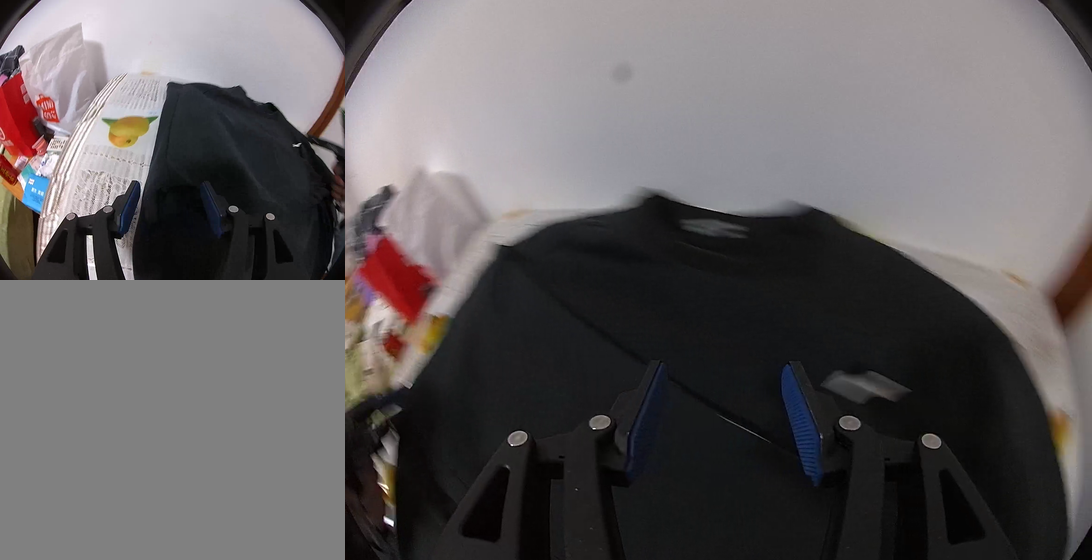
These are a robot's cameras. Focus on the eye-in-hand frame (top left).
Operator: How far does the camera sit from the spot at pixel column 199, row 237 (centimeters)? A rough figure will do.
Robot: 11 cm
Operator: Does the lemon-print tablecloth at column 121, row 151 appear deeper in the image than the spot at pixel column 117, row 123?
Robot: no
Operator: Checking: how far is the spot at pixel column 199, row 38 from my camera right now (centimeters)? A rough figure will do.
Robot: 25 cm
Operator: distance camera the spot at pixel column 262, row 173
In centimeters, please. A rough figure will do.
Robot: 17 cm
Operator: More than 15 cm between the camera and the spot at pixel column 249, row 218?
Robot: no
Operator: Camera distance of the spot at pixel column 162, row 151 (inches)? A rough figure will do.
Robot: 6 in
